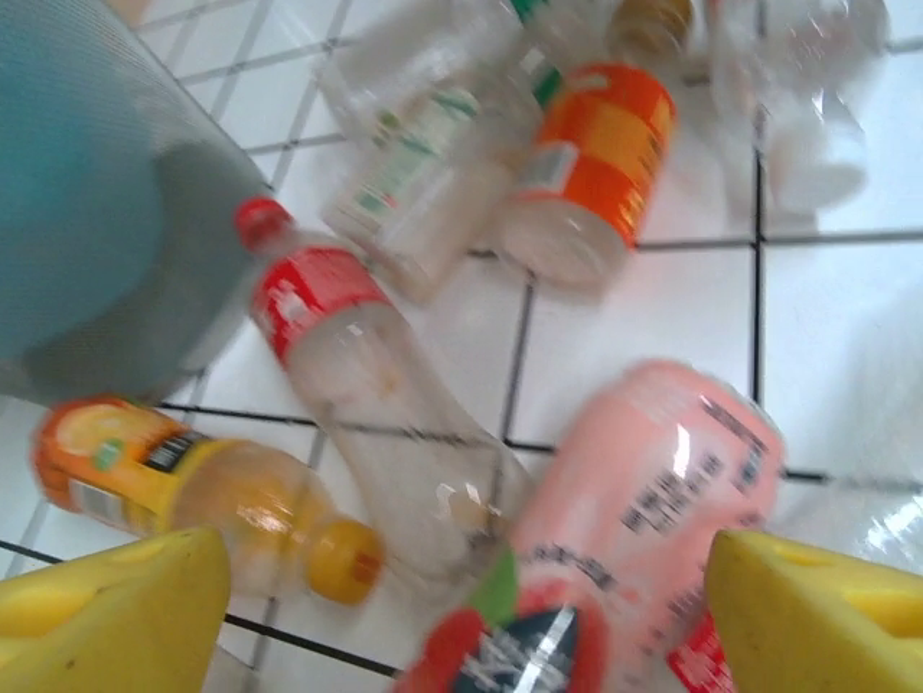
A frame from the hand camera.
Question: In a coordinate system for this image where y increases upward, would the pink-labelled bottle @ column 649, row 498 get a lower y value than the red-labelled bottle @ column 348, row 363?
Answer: Yes

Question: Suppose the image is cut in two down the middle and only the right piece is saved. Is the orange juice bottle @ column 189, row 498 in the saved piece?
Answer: No

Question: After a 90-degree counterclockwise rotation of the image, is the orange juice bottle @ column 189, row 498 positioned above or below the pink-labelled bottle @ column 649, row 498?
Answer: Below

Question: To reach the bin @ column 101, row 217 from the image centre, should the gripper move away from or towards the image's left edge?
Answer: Towards

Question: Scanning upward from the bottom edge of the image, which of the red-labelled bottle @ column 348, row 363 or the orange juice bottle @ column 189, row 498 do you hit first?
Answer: The orange juice bottle

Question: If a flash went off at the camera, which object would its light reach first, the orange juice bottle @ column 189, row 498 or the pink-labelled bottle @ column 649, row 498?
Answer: The pink-labelled bottle

